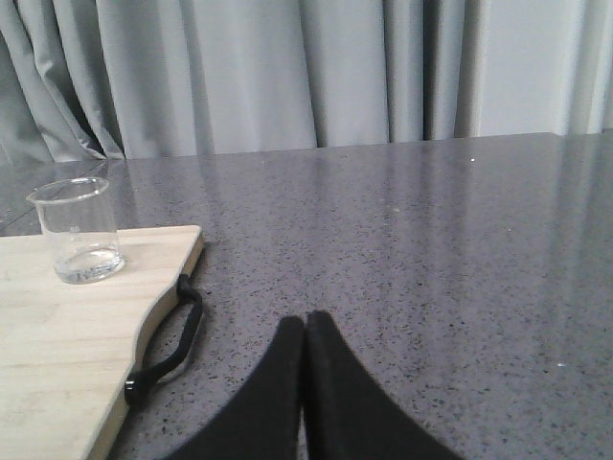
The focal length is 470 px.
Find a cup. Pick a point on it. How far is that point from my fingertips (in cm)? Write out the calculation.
Where the fingertips would meet: pixel (312, 347), depth ~ 11.7 cm
Cup: pixel (73, 206), depth ~ 30.1 cm
Ahead = object depth - fingertip depth = 30.1 - 11.7 = 18.4 cm
Right of the fingertips ~ -15.1 cm
Down from the fingertips ~ -4.0 cm
Distance = sqrt(ahead**2 + right**2 + down**2) = sqrt(18.4**2 + (-15.1)**2 + (-4.0)**2) = 24.1 cm
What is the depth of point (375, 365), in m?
0.249
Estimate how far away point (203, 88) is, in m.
0.706
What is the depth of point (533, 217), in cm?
41.7
